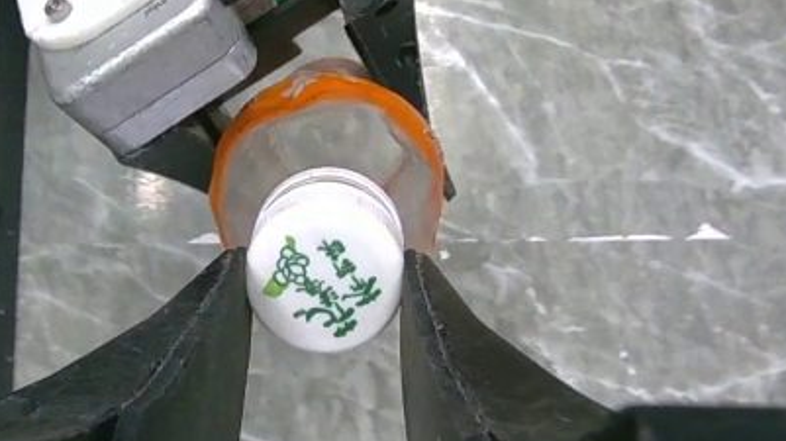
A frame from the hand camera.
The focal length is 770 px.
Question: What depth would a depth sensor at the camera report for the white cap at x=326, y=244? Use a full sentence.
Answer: The distance between the lens and the white cap at x=326, y=244 is 13.6 centimetres.

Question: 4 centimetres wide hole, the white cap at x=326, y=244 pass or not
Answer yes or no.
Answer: Yes

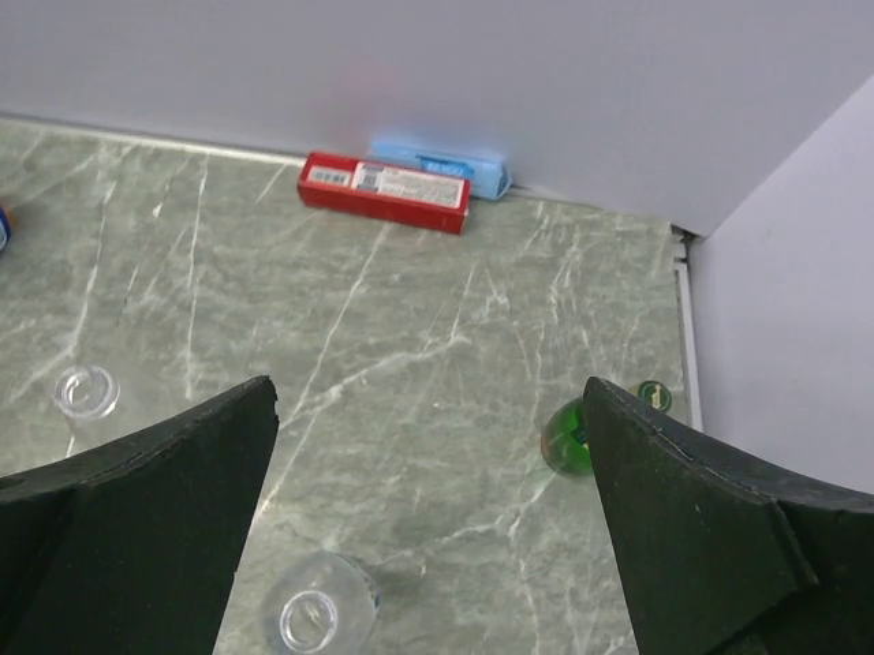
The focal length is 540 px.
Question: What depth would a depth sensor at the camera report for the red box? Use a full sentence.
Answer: The distance between the lens and the red box is 58.7 centimetres.

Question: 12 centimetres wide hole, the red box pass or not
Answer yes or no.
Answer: Yes

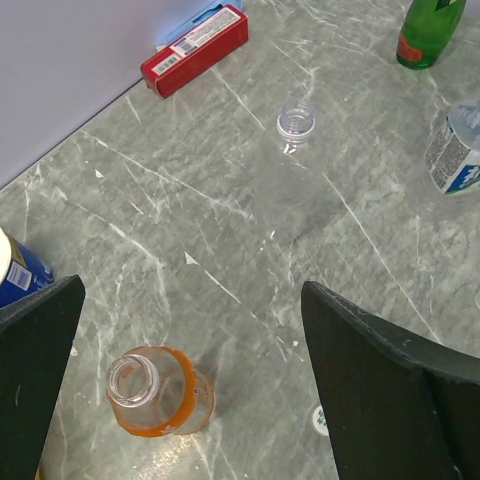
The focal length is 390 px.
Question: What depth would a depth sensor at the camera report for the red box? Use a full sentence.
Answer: The distance between the lens and the red box is 60.9 centimetres.

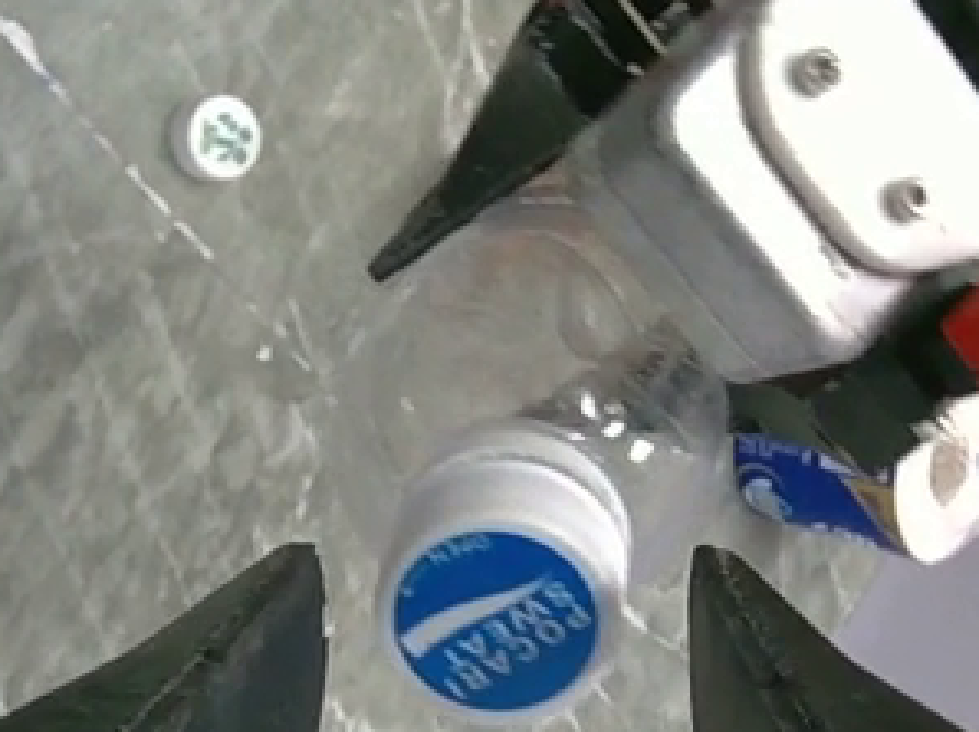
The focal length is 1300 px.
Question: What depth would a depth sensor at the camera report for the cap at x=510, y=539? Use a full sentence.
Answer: The distance between the lens and the cap at x=510, y=539 is 14.6 centimetres.

